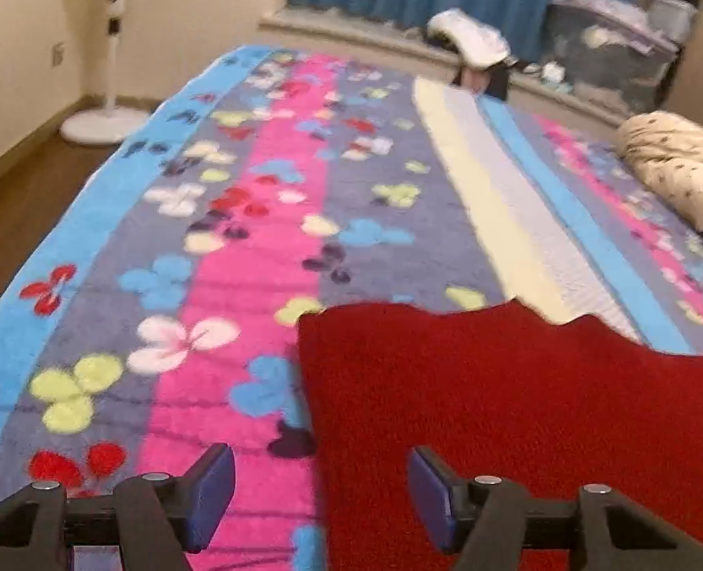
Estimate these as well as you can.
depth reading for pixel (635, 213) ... 1.012 metres.
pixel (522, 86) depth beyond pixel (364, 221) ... 1.403 metres.
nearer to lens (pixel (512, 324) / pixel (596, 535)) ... Pixel (596, 535).
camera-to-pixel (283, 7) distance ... 2.185 metres.
